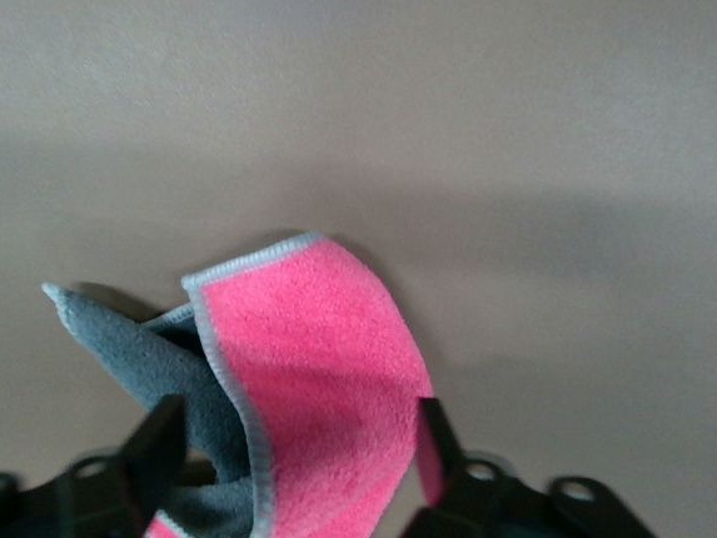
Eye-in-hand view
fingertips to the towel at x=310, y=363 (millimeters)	21
